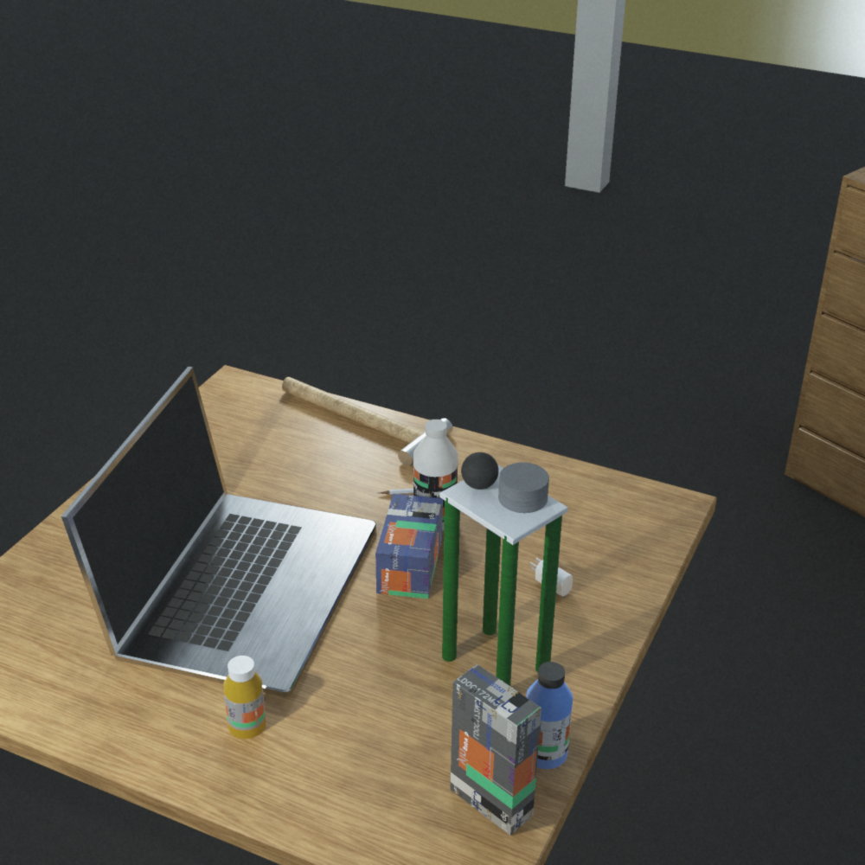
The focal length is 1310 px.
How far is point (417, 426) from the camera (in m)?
2.107
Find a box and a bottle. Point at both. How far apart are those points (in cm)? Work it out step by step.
Box: pixel (494, 748), depth ~ 139.4 cm
Bottle: pixel (434, 463), depth ~ 182.1 cm
Gap across the image ~ 30.0 cm
Depth gap = 182.1 - 139.4 = 42.7 cm
Straight-line distance = sqrt(gap across the image**2 + depth gap**2) = sqrt(30.0**2 + 42.7**2) = 52.2 cm
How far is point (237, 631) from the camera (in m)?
1.691
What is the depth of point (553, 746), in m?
1.500
